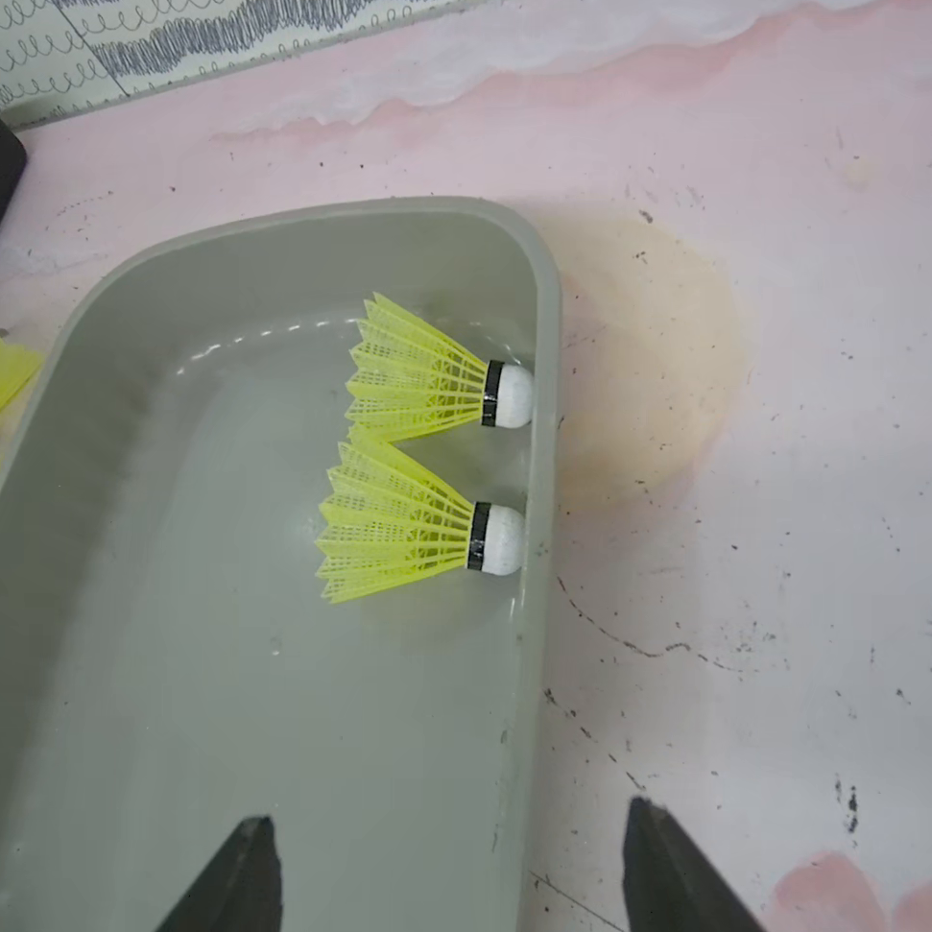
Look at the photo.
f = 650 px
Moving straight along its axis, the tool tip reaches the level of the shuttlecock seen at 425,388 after 19.0 cm.
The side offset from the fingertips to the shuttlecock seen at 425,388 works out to 1.0 cm to the left.
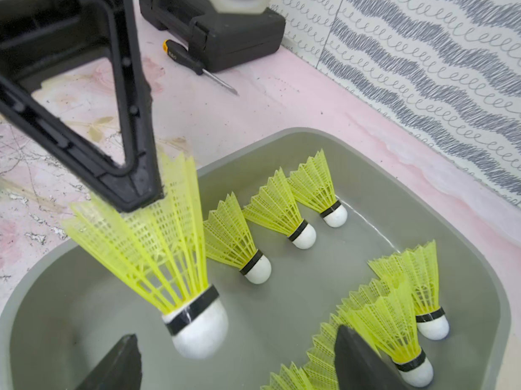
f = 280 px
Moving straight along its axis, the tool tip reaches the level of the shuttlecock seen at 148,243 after 2.8 cm.
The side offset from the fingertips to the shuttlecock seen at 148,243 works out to 3.5 cm to the left.
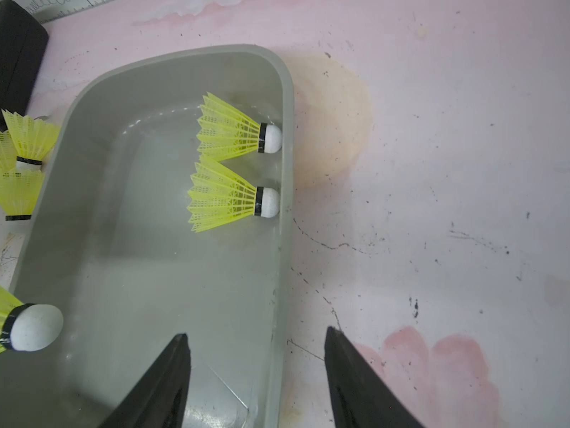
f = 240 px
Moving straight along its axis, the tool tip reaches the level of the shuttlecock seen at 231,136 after 16.2 cm.
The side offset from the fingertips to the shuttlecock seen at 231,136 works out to 2.4 cm to the left.
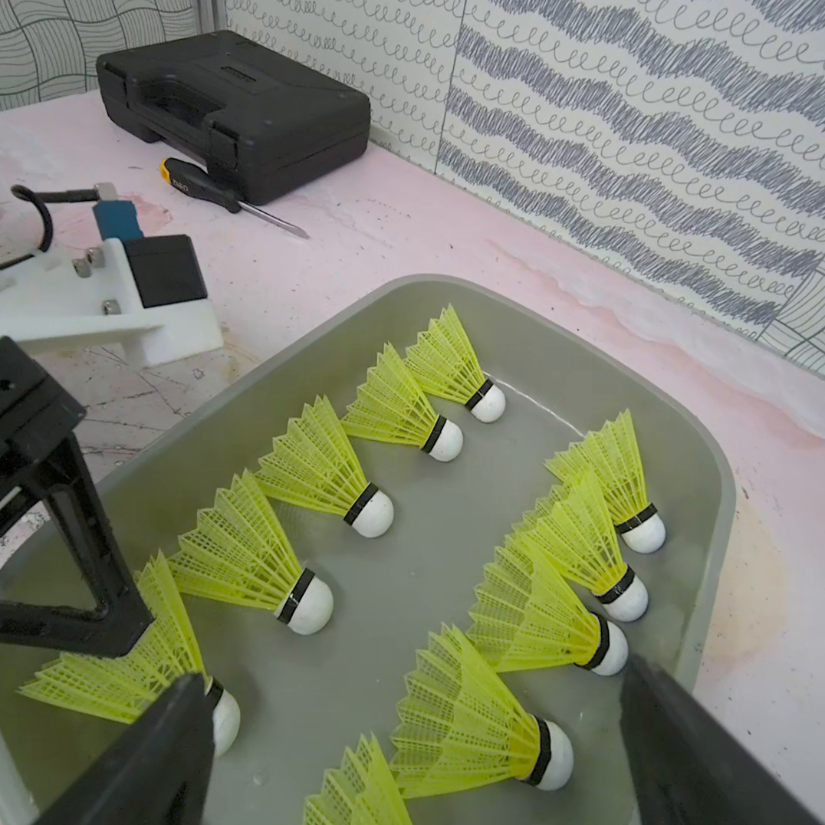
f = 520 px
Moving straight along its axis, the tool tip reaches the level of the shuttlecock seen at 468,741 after 6.5 cm.
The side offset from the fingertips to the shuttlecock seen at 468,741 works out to 2.1 cm to the right.
